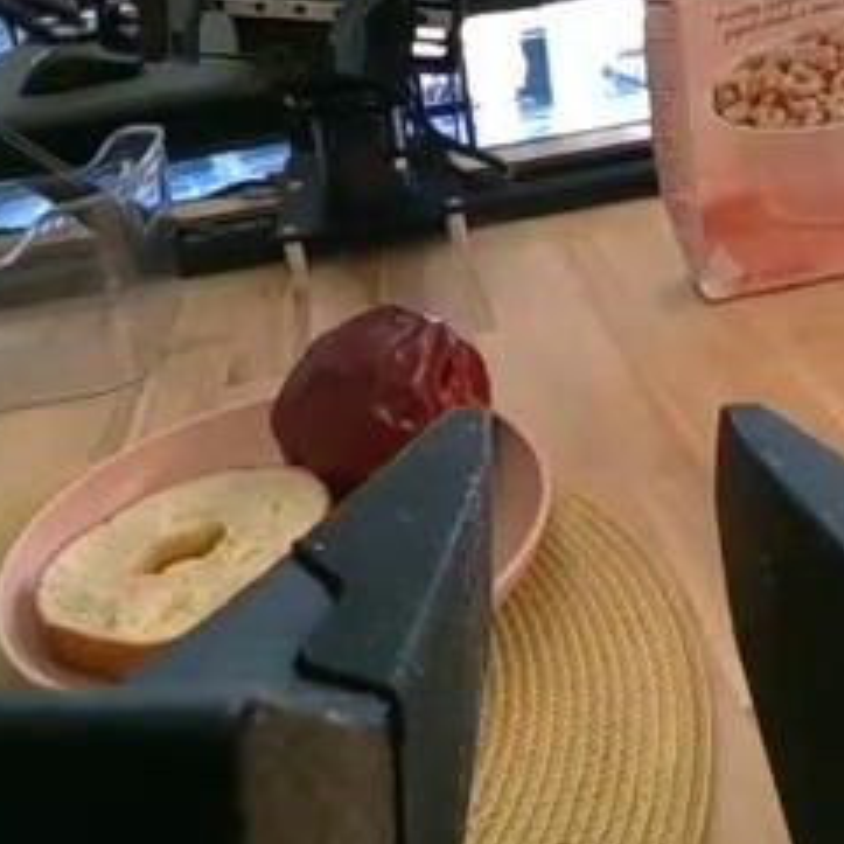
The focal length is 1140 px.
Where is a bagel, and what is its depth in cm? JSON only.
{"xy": [148, 572], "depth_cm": 40.1}
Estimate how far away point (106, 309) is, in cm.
59.3
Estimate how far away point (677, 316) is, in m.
0.593
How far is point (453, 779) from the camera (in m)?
0.079
